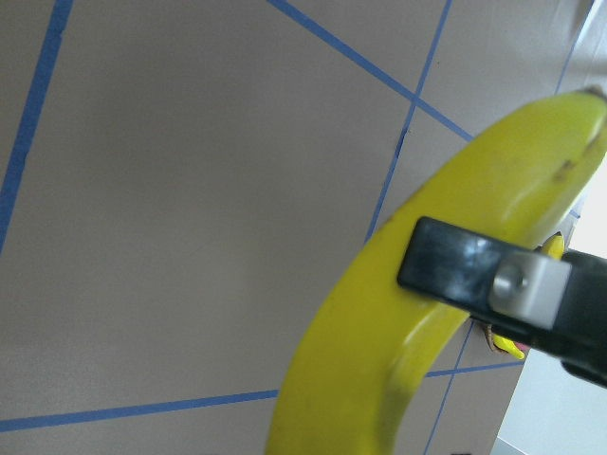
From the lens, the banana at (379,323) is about 12cm away.
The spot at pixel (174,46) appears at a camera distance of 35cm.
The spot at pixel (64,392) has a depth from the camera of 36cm.
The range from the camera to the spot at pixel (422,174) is 61cm.
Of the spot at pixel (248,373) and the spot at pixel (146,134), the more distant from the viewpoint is the spot at pixel (248,373).
